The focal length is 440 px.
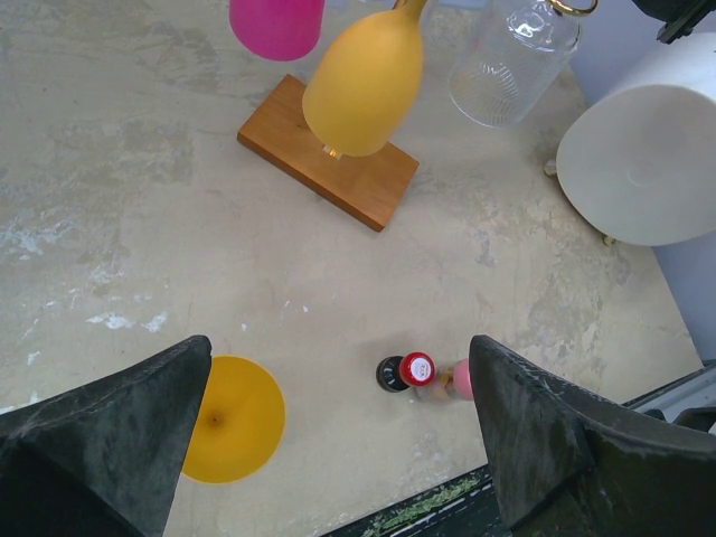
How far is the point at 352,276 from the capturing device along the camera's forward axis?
53.4cm

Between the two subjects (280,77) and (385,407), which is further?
(280,77)

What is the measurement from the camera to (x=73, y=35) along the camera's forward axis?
19.87 inches

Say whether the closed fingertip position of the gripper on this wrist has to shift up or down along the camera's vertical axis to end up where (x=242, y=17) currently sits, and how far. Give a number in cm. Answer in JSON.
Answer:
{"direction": "up", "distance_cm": 23.0}

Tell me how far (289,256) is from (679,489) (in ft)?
1.57

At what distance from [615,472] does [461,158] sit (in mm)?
634

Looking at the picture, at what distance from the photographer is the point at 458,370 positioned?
1.389 ft

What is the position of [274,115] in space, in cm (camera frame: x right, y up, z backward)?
(-11.1, 19.5, -54.0)

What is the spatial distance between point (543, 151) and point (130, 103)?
0.61 m

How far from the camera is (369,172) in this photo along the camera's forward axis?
22.21 inches

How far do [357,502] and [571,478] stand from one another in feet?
1.42

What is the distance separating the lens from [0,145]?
442 mm

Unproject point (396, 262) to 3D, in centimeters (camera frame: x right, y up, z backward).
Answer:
(4.2, 1.3, -56.2)

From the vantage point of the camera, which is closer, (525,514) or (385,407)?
(525,514)

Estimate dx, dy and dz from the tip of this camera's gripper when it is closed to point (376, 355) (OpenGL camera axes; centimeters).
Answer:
(2.3, -7.3, -36.6)

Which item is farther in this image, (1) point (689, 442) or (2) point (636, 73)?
(2) point (636, 73)

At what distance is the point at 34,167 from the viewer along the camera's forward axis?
0.45 m

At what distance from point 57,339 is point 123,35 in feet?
1.22

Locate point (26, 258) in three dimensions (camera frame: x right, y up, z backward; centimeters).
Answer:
(-32.9, 1.3, -42.0)

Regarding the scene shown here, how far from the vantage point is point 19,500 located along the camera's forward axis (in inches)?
2.56

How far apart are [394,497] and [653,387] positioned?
1.473ft

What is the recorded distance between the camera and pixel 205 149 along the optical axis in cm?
51.8

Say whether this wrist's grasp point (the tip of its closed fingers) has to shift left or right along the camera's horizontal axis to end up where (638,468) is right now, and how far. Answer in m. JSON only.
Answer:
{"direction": "right", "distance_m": 0.047}

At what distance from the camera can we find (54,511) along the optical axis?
0.07 m

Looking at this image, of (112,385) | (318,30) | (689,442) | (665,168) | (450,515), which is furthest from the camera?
(665,168)

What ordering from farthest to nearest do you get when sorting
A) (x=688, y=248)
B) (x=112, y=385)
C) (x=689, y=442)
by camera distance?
(x=688, y=248) > (x=112, y=385) > (x=689, y=442)

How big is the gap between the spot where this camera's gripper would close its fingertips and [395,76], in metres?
0.22
